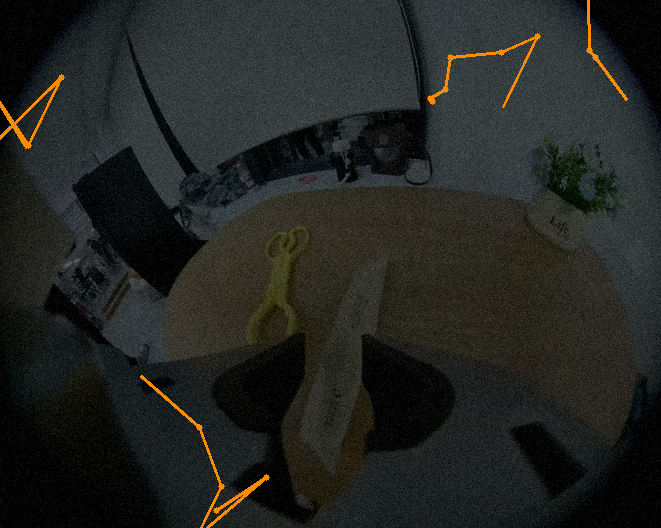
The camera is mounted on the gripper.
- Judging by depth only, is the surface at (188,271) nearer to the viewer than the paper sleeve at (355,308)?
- No.
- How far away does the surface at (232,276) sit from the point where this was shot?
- 0.253m.
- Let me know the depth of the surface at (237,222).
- 0.419m.
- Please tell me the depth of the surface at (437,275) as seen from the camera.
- 0.166m.
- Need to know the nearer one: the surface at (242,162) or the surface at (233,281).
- The surface at (233,281).
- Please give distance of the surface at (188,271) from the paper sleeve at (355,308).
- 0.426m.
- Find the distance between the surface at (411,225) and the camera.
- 0.235m.
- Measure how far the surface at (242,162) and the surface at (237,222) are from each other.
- 0.572m.
